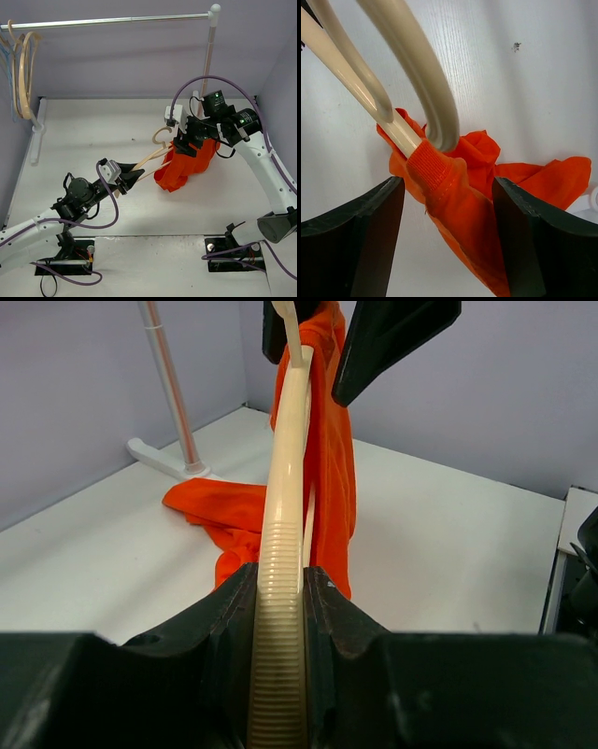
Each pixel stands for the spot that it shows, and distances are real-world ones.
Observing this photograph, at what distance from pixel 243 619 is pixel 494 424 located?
0.688 m

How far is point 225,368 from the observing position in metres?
0.849

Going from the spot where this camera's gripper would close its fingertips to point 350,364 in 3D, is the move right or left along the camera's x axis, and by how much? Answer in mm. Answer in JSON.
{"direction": "right", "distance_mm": 34}

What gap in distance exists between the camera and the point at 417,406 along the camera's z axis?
27.76 inches

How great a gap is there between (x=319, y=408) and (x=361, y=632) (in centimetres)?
14.0

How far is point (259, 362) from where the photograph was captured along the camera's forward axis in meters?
0.863

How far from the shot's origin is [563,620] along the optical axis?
413mm

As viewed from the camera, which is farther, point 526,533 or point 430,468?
point 430,468

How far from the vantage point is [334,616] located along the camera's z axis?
0.089m

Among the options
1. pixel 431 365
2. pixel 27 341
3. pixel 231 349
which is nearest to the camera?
pixel 27 341

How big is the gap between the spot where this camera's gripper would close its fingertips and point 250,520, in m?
0.384

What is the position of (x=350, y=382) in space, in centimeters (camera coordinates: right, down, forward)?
(3.0, -8.1, 19.9)

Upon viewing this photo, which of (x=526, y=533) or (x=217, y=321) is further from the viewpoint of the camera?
(x=217, y=321)

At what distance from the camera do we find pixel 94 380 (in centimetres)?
61.1

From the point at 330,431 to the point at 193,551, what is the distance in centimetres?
35.4

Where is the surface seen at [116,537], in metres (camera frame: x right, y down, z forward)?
(-0.266, 0.011, 0.540)

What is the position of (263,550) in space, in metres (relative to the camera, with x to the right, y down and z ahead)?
(-0.011, 0.007, 0.126)

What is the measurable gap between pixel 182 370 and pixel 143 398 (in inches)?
4.32

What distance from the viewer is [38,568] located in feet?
1.618

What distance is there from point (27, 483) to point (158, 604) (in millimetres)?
343

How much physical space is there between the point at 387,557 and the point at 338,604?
16.72 inches

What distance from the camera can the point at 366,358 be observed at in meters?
0.195

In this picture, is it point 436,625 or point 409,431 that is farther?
point 409,431

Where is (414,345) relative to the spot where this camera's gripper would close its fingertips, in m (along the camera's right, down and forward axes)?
(0.072, -0.121, 0.053)

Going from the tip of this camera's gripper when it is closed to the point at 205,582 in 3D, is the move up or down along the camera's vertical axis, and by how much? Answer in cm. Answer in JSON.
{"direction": "down", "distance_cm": 5.1}

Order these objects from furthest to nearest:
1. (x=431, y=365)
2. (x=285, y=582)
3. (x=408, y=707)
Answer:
(x=431, y=365)
(x=285, y=582)
(x=408, y=707)

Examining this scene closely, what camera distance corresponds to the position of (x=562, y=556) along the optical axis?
506 millimetres
